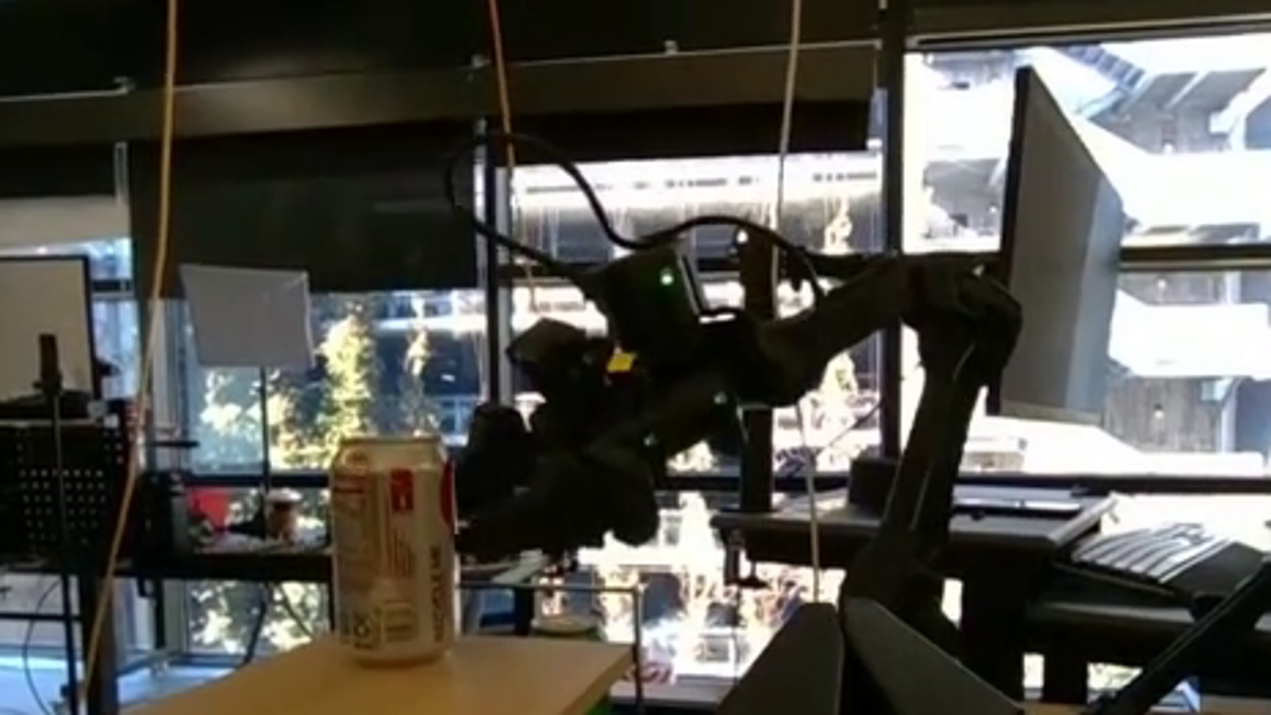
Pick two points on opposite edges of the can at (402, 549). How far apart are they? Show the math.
Real span ≈ 6.3 cm
Opposite edges: (333, 552), (454, 547)
Span in pixels = √((454 − 333)² + (552 − 547)²) = 121 px
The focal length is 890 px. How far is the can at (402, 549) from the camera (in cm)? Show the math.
Distance from the camera = focal length × real span / span in pixels = 890 × 6.3 / 121 = 46.3 cm
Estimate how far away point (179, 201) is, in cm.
341.1
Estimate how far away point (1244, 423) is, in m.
3.049
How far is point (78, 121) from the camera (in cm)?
339.2
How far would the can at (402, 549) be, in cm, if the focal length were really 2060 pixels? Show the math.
Distance from the camera = focal length × real span / span in pixels = 2060 × 6.3 / 121 = 107.3 cm
